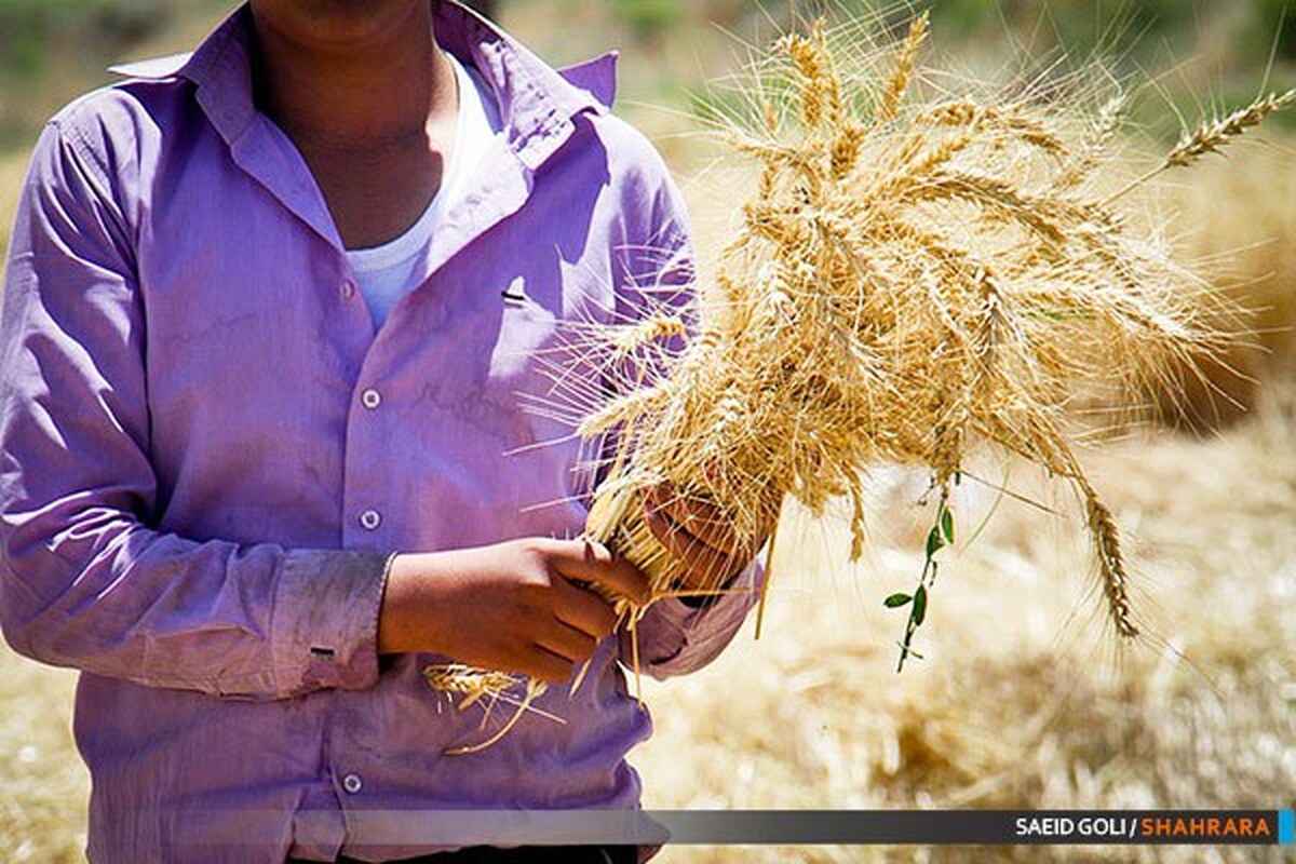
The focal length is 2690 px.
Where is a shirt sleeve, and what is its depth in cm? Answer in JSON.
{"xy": [640, 291], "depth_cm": 169.1}
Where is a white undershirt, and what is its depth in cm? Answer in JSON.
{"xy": [460, 167], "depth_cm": 171.9}
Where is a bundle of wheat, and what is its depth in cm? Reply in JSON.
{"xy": [895, 305], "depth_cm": 165.7}
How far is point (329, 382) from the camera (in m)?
1.640
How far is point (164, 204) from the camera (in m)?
1.640
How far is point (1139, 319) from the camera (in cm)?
168.9
